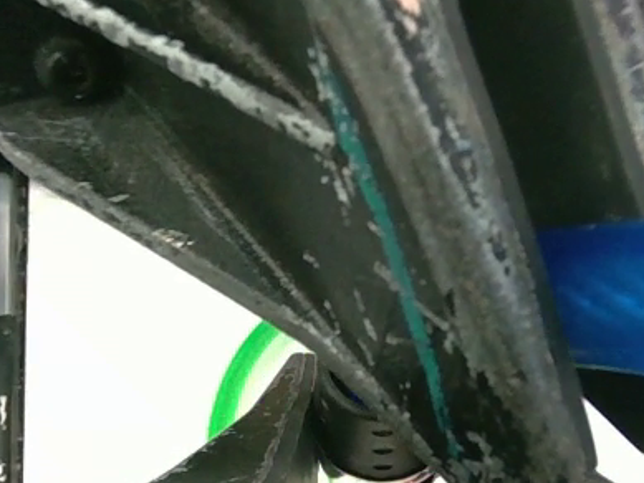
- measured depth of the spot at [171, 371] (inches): 15.2
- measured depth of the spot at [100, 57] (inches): 3.4
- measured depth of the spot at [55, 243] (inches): 16.9
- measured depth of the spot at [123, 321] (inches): 15.8
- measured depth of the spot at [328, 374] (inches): 4.5
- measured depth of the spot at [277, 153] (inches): 2.6
